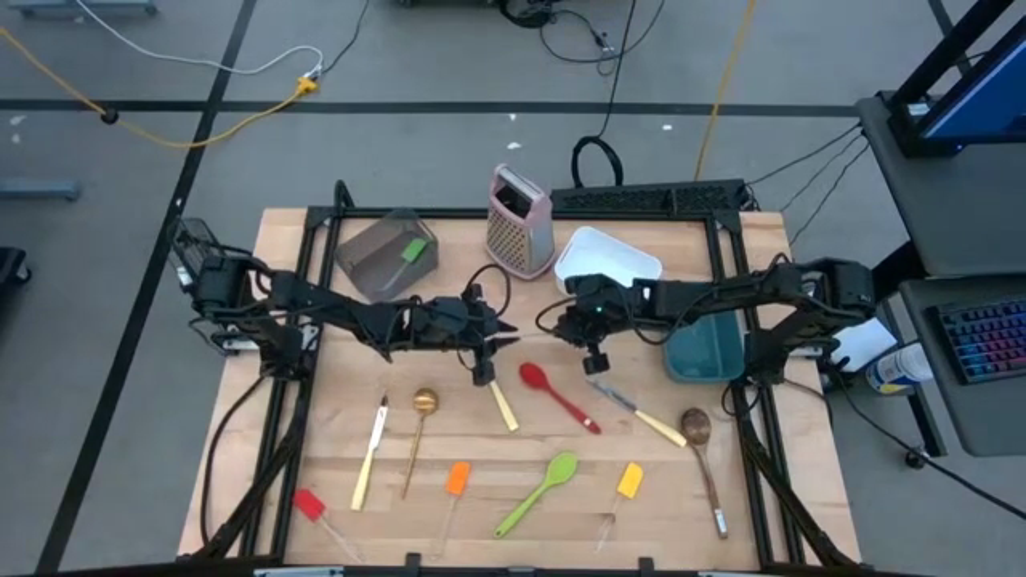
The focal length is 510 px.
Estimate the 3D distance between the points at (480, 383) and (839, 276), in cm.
56.4
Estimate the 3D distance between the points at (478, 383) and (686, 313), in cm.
36.5
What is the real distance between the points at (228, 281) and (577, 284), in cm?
55.4
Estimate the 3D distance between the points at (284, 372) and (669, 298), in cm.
68.7
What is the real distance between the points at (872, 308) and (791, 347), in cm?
19.0
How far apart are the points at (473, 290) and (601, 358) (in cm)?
26.1
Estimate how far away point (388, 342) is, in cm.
82.2
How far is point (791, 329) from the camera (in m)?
0.807
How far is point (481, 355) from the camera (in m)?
0.908
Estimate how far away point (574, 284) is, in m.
0.923
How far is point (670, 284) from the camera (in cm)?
80.5
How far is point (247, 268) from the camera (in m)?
0.726
